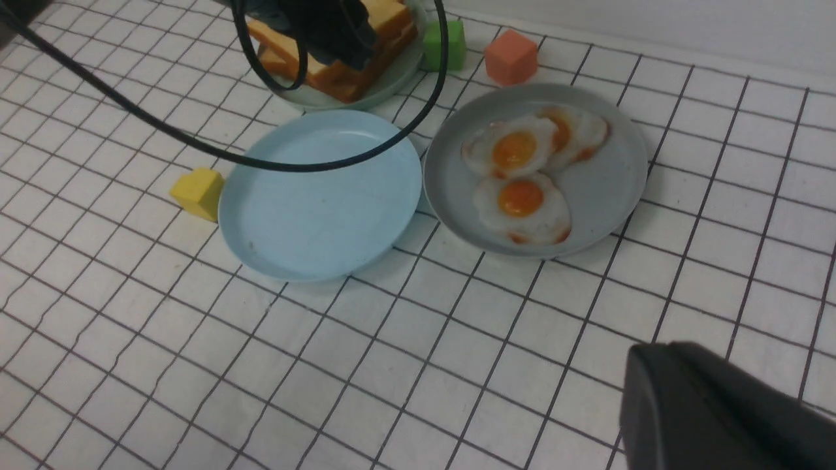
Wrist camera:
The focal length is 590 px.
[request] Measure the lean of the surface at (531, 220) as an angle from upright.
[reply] 89°.
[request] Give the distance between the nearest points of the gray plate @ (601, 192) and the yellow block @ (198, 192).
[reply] 18.7cm.
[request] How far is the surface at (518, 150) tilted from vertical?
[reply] 70°.
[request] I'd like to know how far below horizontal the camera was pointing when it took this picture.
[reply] 57°.
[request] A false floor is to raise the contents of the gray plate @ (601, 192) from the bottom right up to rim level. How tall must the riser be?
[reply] 1.5cm.
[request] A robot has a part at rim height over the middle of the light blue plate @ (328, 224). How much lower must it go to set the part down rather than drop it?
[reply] 1.6cm.
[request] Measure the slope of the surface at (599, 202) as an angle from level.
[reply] 1°.
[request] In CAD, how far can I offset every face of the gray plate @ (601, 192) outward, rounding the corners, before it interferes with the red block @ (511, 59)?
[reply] 1.5cm.
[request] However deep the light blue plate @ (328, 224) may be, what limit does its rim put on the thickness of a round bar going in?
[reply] 17.3cm.
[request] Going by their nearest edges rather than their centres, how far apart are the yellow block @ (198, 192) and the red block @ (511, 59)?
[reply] 27.0cm.
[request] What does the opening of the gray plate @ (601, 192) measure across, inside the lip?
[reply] 17.2cm.
